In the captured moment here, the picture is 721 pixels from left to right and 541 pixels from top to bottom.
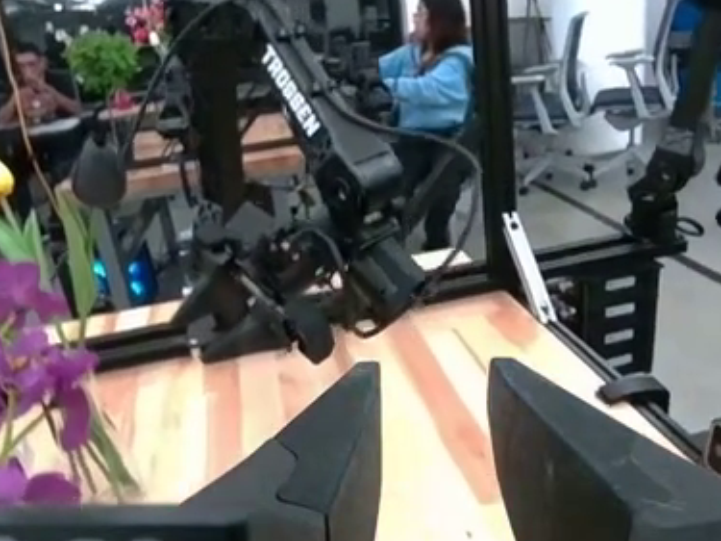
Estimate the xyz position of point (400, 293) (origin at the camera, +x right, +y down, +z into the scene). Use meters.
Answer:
(0.039, 0.022, 0.590)

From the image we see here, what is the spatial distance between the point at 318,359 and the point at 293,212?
0.138 metres

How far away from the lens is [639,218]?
894mm

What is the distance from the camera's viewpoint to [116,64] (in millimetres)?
2055

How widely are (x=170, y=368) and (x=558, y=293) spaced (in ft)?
1.766

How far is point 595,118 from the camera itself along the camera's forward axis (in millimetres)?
4094

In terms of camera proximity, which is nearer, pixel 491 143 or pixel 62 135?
pixel 491 143

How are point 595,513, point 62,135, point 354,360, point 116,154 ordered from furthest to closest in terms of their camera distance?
point 62,135 → point 354,360 → point 116,154 → point 595,513

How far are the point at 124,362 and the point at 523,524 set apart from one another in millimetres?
783

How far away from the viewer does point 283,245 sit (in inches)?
22.19

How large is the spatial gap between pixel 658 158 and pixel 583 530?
2.847ft

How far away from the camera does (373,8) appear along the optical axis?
4319 millimetres

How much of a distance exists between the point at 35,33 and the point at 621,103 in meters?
3.943

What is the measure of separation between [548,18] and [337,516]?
467.9cm

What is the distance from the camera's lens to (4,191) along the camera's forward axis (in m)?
0.537

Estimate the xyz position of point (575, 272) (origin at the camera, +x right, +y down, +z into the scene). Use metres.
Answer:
(0.308, 0.003, 0.876)

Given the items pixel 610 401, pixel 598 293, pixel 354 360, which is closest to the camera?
pixel 610 401

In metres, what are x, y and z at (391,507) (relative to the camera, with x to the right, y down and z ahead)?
(0.026, 0.193, 0.503)

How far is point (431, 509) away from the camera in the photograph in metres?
0.497

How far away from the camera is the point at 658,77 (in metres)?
3.887

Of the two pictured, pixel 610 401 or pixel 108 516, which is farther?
pixel 610 401

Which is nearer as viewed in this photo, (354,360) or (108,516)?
(108,516)

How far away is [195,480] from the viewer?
1.863ft
